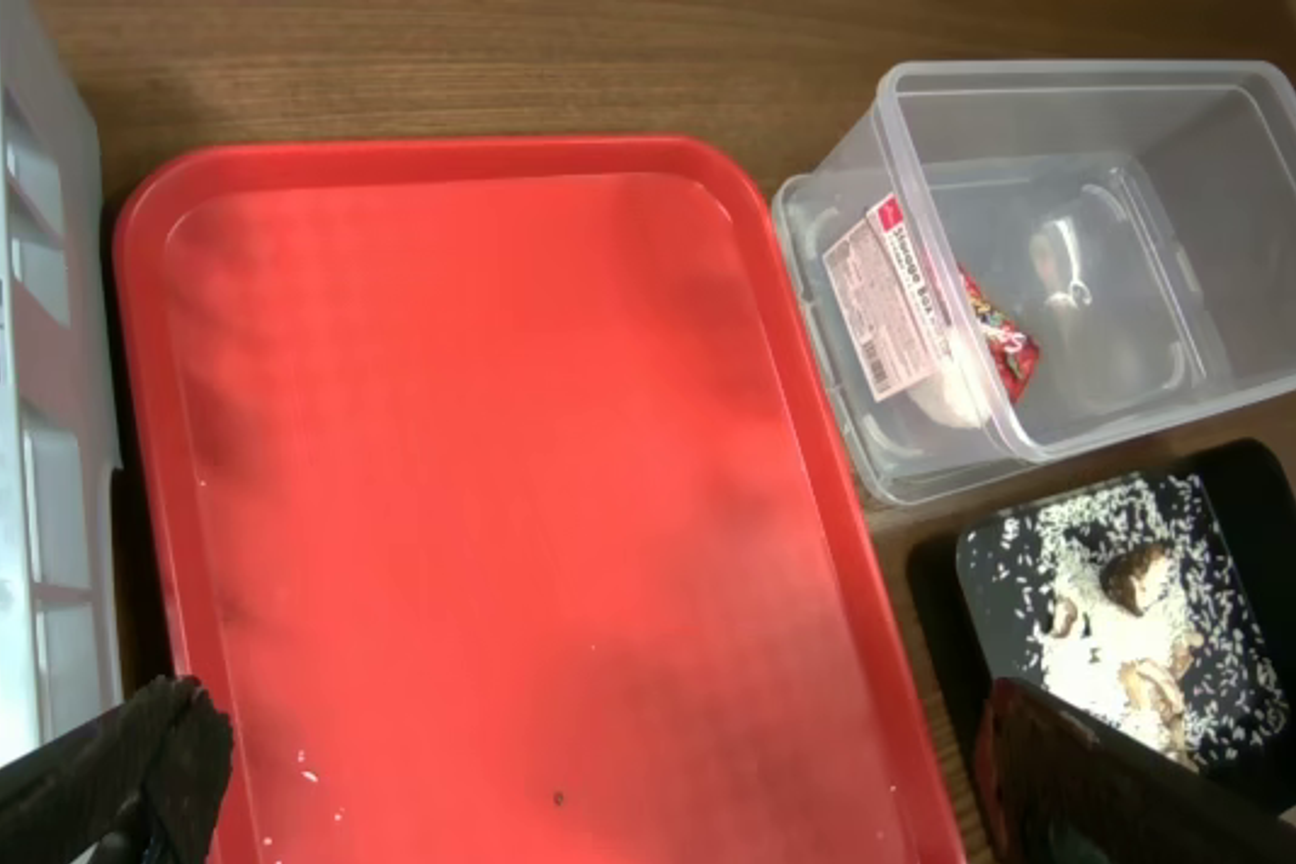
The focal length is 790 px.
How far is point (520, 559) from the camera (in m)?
0.335
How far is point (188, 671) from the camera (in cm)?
27.1
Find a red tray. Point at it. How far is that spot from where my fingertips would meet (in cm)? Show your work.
Where the fingertips would meet: pixel (595, 717), depth ≈ 9.5 cm
Red tray: pixel (535, 632), depth ≈ 32.9 cm
Ahead = object depth − fingertip depth = 32.9 − 9.5 = 23.4 cm
Right of the fingertips ≈ -2.8 cm
Down from the fingertips ≈ 4.7 cm
Straight-line distance = √(ahead² + right² + down²) = √(23.4² + (-2.8)² + 4.7²) = 24.0 cm
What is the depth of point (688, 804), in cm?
33.2
